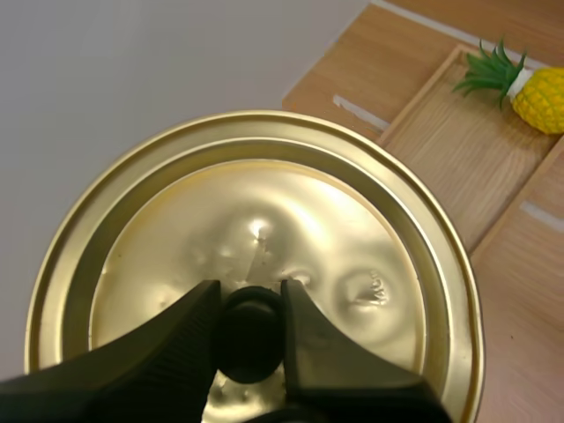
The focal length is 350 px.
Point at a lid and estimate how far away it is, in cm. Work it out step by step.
Position in the image: (243, 198)
Edge pixels: (59, 230), (472, 278)
Apparent size = √((472 − 59)² + (278 − 230)²) = 416 px
Actual size ≈ 16.0 cm
Distance = focal length × actual size ÷ apparent size = 350 × 16.0 ÷ 416 = 13.5 cm
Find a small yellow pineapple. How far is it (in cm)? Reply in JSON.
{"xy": [535, 92], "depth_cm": 33.4}
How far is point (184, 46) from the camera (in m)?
0.316
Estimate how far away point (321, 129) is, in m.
0.139
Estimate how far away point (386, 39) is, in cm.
44.9
